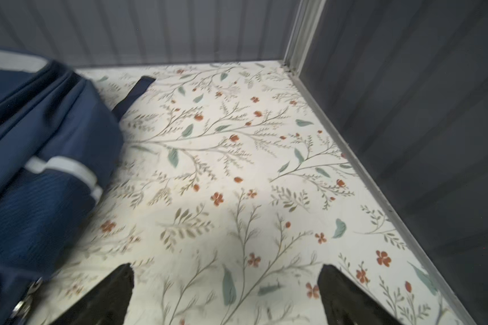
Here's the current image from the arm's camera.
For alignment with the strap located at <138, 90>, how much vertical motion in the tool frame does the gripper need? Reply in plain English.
In the wrist view, the vertical jog that puts the tool tip in line with the strap located at <138, 90> is 0.044m up.
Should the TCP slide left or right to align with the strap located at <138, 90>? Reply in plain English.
The lateral correction needed for the strap located at <138, 90> is to the left.
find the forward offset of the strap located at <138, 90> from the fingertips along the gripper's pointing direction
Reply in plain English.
In the pointing direction, the distance still to close between the jaws and the strap located at <138, 90> is 0.322m.
